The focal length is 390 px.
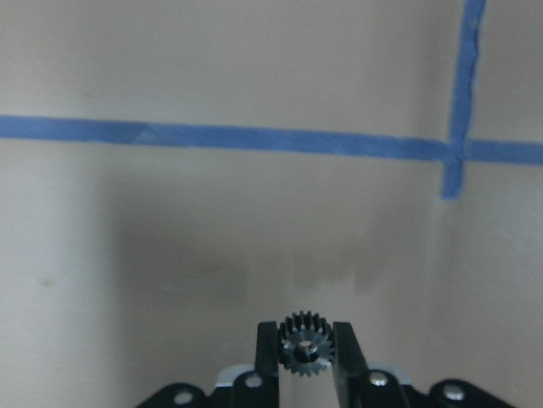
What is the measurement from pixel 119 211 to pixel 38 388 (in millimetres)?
107

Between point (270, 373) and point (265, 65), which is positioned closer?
point (270, 373)

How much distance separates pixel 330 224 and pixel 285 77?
6.9cm

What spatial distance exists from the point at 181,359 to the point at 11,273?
0.093 m

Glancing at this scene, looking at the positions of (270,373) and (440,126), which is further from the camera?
(440,126)

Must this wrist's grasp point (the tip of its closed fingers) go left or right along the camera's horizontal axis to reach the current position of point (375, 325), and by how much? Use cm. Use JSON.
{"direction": "right", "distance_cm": 3.8}

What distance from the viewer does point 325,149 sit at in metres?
0.176

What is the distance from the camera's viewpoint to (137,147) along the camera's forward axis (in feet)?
0.580

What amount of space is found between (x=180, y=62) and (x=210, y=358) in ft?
0.465

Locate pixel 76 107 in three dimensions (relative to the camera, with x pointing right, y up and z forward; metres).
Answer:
(-0.087, 0.043, 0.173)

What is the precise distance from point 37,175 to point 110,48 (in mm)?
67

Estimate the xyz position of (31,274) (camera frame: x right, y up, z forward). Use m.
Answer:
(-0.117, -0.033, 0.190)

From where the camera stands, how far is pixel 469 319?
0.193m

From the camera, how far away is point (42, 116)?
174 mm

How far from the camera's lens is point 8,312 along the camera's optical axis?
194 mm

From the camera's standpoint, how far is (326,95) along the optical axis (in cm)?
17.1

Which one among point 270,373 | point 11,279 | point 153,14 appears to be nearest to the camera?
point 270,373

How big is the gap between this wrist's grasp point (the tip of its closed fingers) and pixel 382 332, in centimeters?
5.4

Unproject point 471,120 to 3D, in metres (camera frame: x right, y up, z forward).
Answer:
(0.087, 0.038, 0.173)

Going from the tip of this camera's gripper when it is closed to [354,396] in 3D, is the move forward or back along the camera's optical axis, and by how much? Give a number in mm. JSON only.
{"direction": "back", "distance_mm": 54}

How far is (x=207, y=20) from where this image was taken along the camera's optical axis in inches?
6.51

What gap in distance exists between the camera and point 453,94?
0.561ft

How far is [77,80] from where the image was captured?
0.171 meters

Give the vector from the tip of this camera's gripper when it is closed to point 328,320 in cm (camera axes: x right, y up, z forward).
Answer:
(1.5, 0.1, 3.4)

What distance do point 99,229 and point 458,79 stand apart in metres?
0.175

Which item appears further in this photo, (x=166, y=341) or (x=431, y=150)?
(x=166, y=341)

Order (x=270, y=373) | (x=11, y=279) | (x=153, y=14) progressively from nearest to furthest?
(x=270, y=373), (x=153, y=14), (x=11, y=279)
